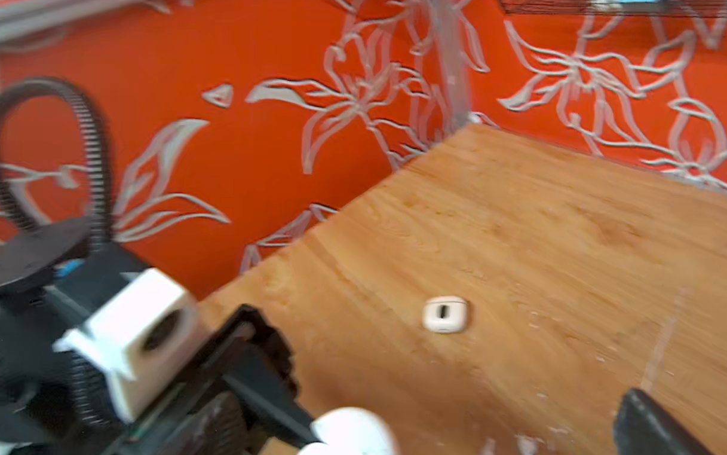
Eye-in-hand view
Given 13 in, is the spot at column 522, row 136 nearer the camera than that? nope
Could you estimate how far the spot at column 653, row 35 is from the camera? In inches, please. I'd say 19.9 in.
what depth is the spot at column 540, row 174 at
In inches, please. Roughly 26.7 in from the viewpoint.
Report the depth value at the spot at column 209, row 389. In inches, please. Looks like 9.3 in.
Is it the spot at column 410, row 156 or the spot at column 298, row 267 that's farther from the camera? The spot at column 410, row 156 is more distant.
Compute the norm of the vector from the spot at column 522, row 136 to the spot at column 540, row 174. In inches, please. About 7.3 in.
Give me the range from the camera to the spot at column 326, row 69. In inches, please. I'd estimate 29.4 in.
